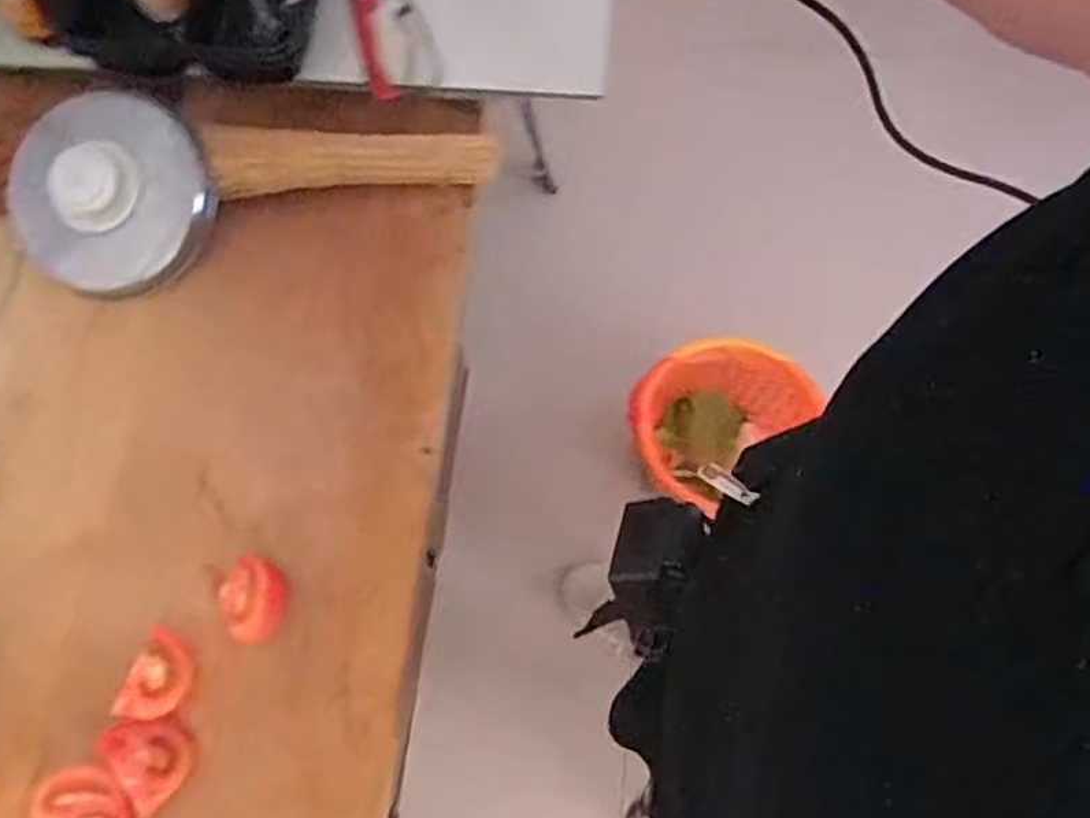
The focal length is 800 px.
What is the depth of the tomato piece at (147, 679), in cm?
55.0
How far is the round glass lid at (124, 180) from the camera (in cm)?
64.1
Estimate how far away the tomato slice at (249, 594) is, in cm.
56.4
